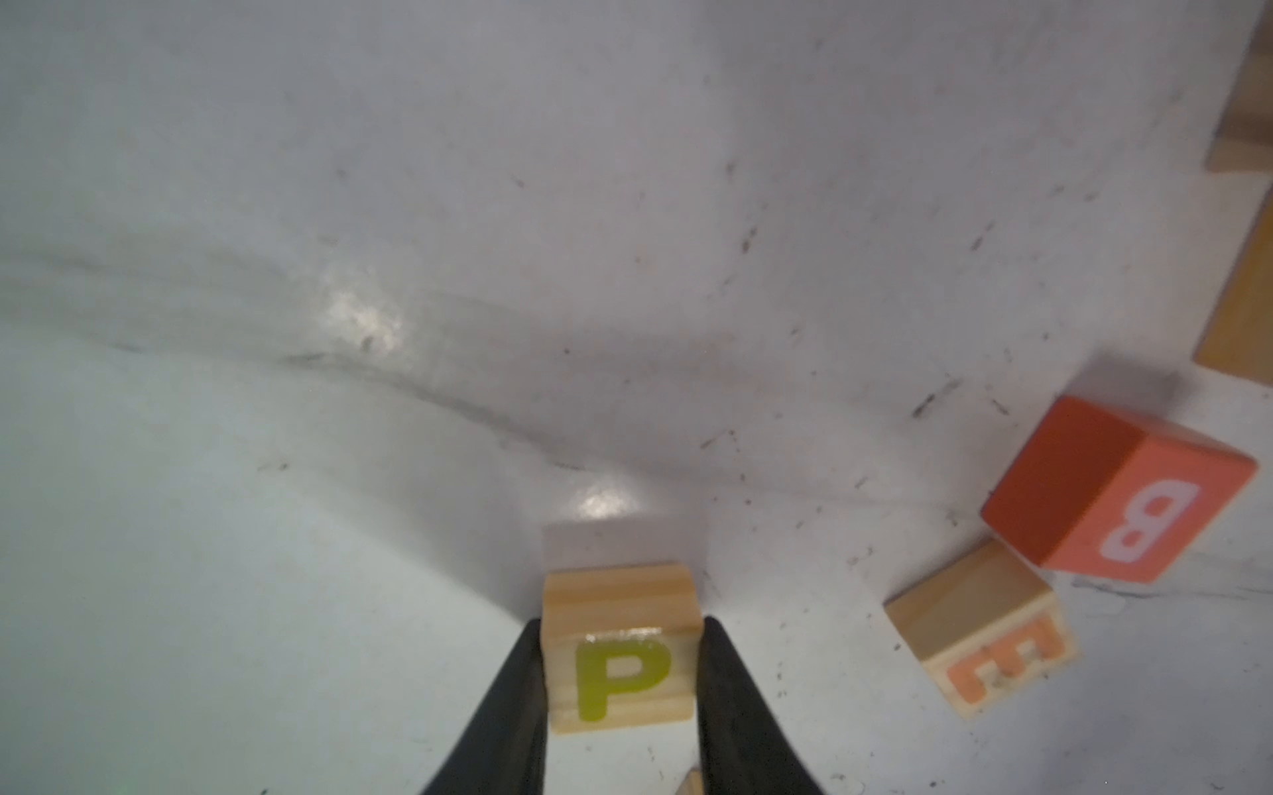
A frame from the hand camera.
Prompt: Before I do anything, I need to know how wide the block located at (620, 631) is.
Response: That'd be about 1.2 in.

Prompt: What is the depth value of the block located at (620, 631)?
Response: It's roughly 3.3 in from the lens.

